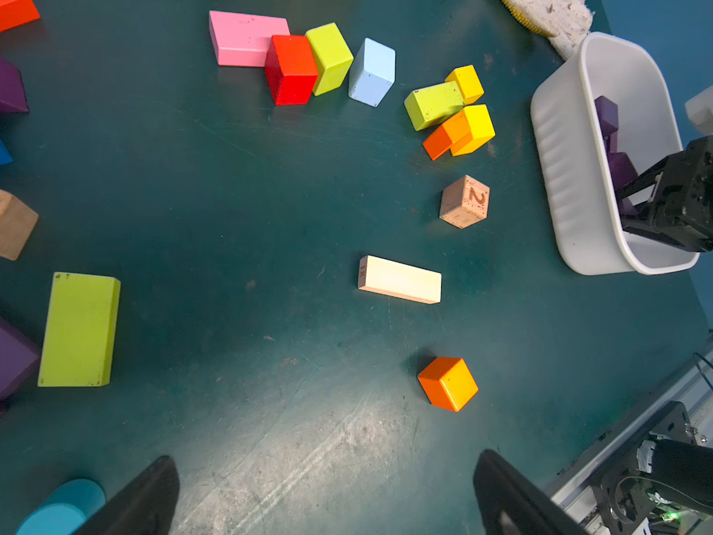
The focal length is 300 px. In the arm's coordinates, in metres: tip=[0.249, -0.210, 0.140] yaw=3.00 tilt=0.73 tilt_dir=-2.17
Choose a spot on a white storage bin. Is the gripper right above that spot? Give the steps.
White storage bin: pixel (570, 186)
Spot straight below the gripper: (257, 398)
Error right in the picture ≈ 0.317 m
Error up in the picture ≈ 0.191 m
Picture right, in the arm's axes = (cos(yaw), sin(yaw)) = (cos(3.00), sin(3.00)) = (-0.990, 0.141)
Picture up, in the arm's axes = (-sin(yaw), cos(yaw)) = (-0.141, -0.990)
Move = error right × picture right + error up × picture up = 0.317 × (-0.990, 0.141) + 0.191 × (-0.141, -0.990) = (-0.341, -0.144) m
New position = tip + move = (0.249, -0.210) + (-0.341, -0.144) = (-0.092, -0.354) m
Length of the move = √((-0.341)² + (-0.144)²) = 0.370 m
Lined up (within 0.02 m)? 0.370 ≥ 0.02, so no
